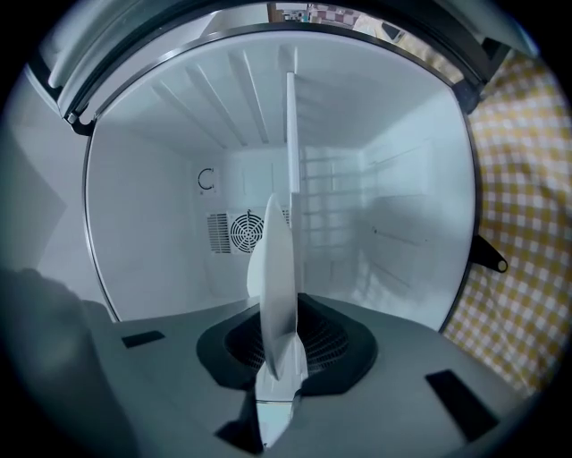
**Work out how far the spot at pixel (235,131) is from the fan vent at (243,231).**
~17.9 centimeters

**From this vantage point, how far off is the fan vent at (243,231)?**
~26.6 centimeters

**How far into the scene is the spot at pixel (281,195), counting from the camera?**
~26.0 centimeters

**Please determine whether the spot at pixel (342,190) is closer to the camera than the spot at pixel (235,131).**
nope

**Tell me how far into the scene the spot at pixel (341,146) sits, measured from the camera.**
~23.3 centimeters

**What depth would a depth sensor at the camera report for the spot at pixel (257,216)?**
~26.3 centimeters

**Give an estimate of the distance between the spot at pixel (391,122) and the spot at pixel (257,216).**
~27.2 centimeters

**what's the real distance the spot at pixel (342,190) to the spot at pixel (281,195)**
~12.5 centimeters

